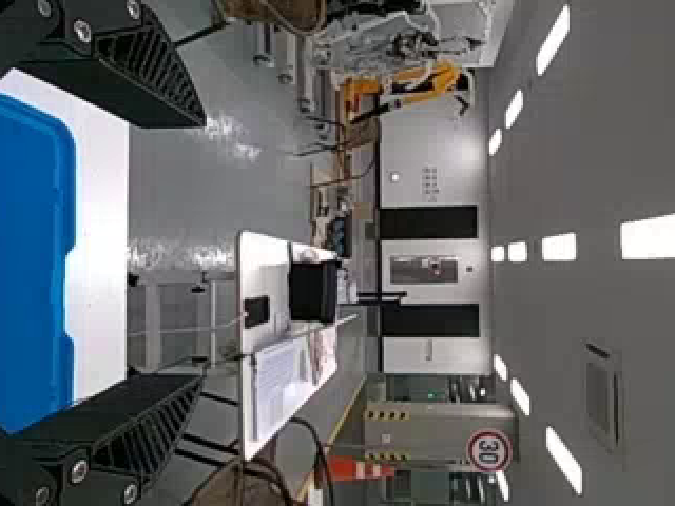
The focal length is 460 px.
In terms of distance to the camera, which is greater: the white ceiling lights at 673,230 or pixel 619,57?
Pixel 619,57.
